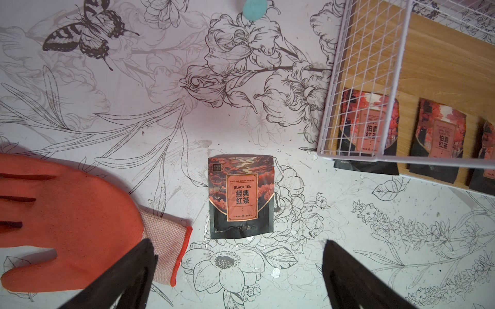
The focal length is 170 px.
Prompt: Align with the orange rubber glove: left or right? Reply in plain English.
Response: To reach the orange rubber glove, the hand has to go left.

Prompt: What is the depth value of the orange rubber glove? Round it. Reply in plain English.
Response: The orange rubber glove appears at a camera distance of 17 centimetres.

